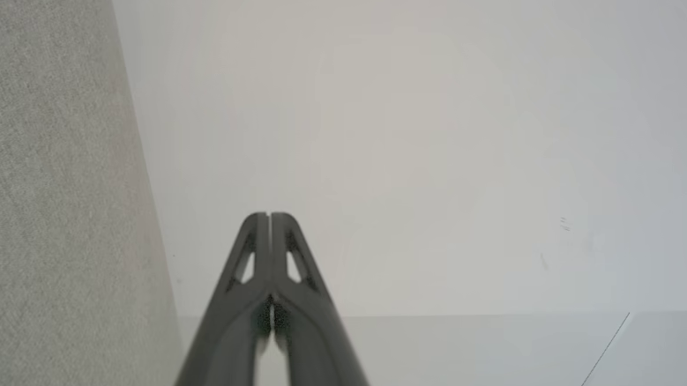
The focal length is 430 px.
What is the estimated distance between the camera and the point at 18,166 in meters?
0.175

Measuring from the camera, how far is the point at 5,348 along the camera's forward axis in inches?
6.75

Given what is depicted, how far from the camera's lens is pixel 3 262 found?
16.9cm

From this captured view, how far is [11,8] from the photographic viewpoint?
16.8 centimetres
